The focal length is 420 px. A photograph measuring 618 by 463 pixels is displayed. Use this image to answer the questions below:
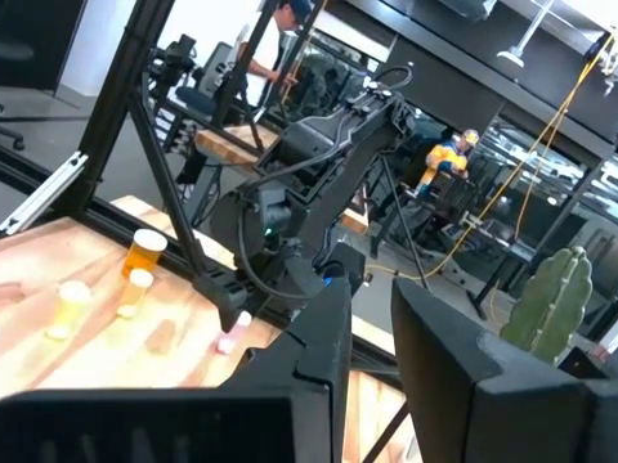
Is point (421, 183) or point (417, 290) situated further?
point (421, 183)

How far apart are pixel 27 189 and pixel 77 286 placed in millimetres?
318

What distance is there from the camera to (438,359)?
74 mm

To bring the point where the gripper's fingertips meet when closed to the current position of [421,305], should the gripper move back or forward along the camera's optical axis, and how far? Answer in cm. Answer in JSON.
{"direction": "back", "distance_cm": 2.2}

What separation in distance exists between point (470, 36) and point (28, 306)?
4.52 meters

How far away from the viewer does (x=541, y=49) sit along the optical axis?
3.97m

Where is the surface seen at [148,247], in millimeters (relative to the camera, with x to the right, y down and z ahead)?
(-222, 22, 598)

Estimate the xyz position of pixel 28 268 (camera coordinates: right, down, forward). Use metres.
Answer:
(-0.345, 0.045, 0.539)

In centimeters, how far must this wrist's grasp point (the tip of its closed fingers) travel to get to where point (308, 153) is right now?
36.9

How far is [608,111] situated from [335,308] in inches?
203.70

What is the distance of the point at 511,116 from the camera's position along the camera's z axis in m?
4.17

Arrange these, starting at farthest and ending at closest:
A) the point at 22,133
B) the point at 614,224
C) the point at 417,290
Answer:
the point at 614,224
the point at 22,133
the point at 417,290

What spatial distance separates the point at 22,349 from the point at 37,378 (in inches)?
1.64

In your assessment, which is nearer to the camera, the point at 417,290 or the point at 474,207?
the point at 417,290

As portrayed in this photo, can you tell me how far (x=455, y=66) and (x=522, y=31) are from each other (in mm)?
720

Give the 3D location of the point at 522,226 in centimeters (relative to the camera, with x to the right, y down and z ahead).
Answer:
(232.0, -4.9, 436.0)

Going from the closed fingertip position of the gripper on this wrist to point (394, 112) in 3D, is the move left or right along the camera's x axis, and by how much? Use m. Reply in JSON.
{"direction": "right", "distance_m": 0.106}

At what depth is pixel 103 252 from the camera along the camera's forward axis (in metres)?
0.65

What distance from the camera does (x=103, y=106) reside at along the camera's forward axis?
623 millimetres

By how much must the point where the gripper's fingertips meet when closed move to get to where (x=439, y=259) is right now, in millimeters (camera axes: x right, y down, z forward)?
(1407, 282, 4336)

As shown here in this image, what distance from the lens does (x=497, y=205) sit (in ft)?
14.28

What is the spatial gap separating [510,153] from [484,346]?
4.75 m

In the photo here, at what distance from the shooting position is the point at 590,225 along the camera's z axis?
4.33 metres

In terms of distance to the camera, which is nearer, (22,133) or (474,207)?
(22,133)

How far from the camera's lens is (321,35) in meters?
4.15

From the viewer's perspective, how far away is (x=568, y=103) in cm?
404.4

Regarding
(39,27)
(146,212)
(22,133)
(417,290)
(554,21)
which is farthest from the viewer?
(554,21)
